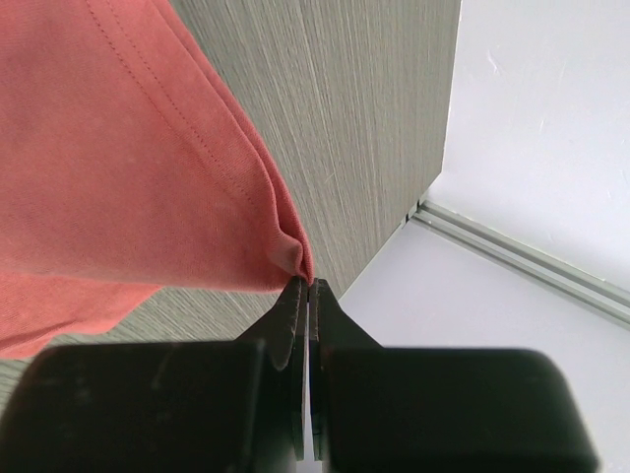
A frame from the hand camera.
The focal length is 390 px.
In terms of distance to the camera, between pixel (x=585, y=59) and pixel (x=176, y=73) the larger belongs to pixel (x=585, y=59).
The z-distance from the camera to pixel (x=55, y=183) is 13.8 cm.
The camera sees pixel (x=585, y=184) at a depth of 39.9 cm.
Pixel (x=585, y=59) and pixel (x=176, y=73) sit about 33.6 cm from each other.
The depth of pixel (x=166, y=227) is 16.2 cm.
The range from the camera to pixel (x=27, y=76) is 12.4 cm.
Looking through the camera, pixel (x=370, y=141) is about 33.5 cm away.
